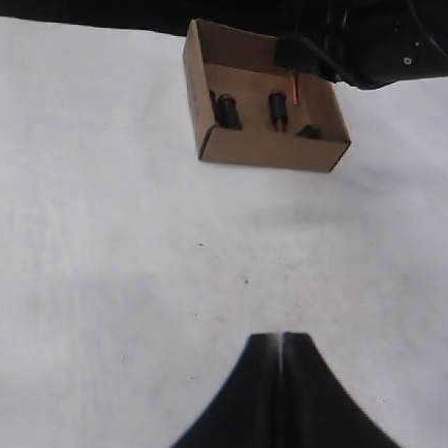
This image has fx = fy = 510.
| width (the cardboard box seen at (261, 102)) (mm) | 160 |
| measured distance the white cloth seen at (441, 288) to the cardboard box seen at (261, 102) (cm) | 28.4 |
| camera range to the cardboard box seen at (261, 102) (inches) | 23.1 |
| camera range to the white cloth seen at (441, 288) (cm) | 52.5 |
